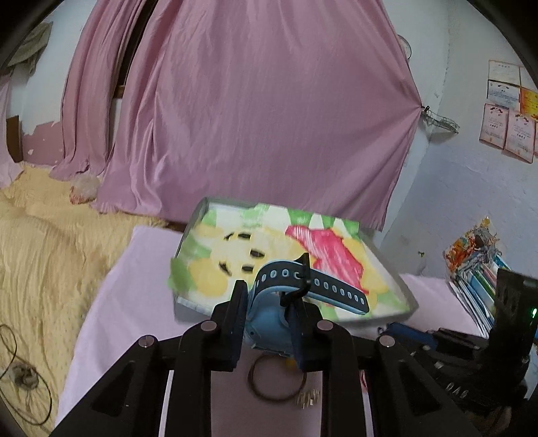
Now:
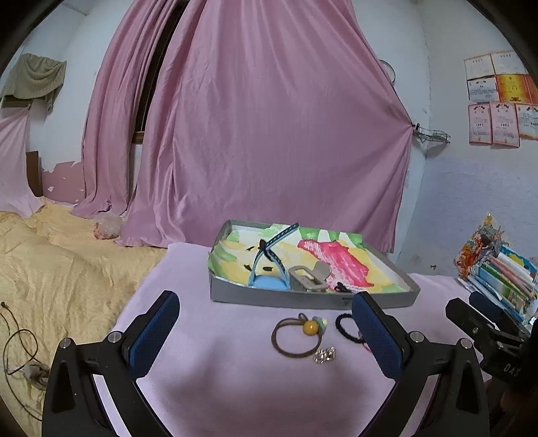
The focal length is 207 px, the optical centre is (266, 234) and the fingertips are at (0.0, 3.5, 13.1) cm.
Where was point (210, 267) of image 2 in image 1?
[171, 285]
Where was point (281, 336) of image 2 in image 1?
[258, 376]
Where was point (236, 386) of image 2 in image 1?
out of view
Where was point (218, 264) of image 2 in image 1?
[186, 268]
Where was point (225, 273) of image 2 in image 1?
[194, 281]
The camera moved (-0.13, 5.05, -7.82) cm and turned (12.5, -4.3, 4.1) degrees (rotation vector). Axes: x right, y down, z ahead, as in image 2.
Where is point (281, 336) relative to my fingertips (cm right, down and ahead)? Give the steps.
Same point in image 1: (258, 376)
Lens distortion: too large to triangulate
Estimated depth ≈ 20.7 cm
Right of the camera ≈ 1.6 cm
Down from the camera ≈ 11.2 cm
From the fingertips = (right, down, depth) - fingertips = (1.6, 11.2, 20.7) - (0.0, 3.5, 13.1) = (1.6, 7.7, 7.6) cm
Would closing now pinch that exact spot? no
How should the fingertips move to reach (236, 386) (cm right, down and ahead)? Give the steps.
Same point in image 1: out of view, so can't triangulate
Estimated depth ≈ 14.0 cm
Right of the camera ≈ -2.5 cm
Down from the camera ≈ 12.9 cm
From the fingertips = (right, down, depth) - fingertips = (-2.5, 12.9, 14.0) - (0.0, 3.5, 13.1) = (-2.5, 9.4, 0.9) cm
Would closing now pinch that exact spot? no
